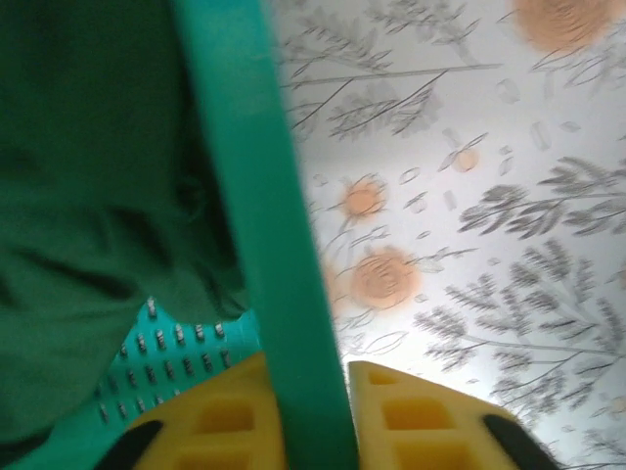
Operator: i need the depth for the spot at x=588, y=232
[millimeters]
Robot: about 175 mm
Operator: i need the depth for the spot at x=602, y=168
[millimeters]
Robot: about 170 mm
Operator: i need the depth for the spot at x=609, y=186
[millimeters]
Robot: about 172 mm
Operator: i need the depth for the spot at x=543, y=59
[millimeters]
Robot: about 161 mm
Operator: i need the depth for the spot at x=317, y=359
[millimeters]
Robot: about 66 mm
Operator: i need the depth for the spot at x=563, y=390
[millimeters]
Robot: about 187 mm
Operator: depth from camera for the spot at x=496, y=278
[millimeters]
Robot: about 177 mm
